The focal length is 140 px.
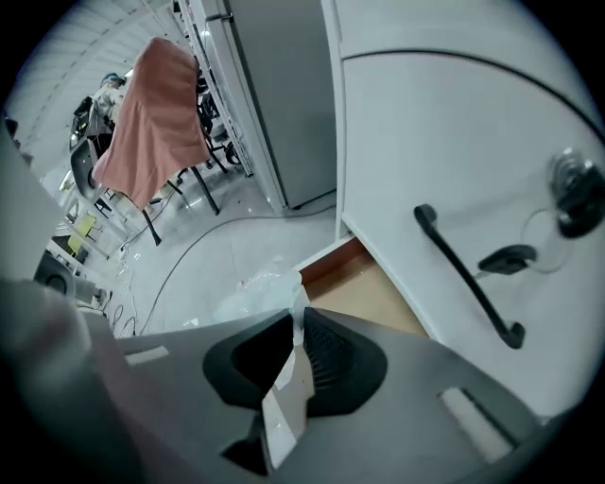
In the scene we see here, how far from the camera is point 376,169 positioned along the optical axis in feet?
0.35

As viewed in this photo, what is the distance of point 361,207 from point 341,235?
107 millimetres

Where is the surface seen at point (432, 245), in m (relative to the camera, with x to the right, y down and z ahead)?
(0.099, 0.004, 0.086)

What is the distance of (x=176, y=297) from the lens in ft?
1.60

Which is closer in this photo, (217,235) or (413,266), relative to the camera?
(413,266)

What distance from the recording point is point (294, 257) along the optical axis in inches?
20.36

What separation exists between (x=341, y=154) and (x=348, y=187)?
4.1 centimetres

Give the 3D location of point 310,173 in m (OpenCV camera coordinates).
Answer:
(0.036, -0.268, 0.539)

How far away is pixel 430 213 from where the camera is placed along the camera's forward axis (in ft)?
0.25

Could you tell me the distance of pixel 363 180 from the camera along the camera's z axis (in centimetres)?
13.1

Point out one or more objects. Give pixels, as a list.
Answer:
- pink cloth (157,113)

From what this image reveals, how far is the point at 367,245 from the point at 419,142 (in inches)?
5.33

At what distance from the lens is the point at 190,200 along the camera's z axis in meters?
0.96

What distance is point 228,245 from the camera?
60.6 centimetres

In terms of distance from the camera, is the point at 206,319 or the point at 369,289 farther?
the point at 206,319

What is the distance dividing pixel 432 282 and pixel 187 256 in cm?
86.5

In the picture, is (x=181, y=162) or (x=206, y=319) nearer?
(x=206, y=319)

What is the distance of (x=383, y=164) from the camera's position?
0.10 m
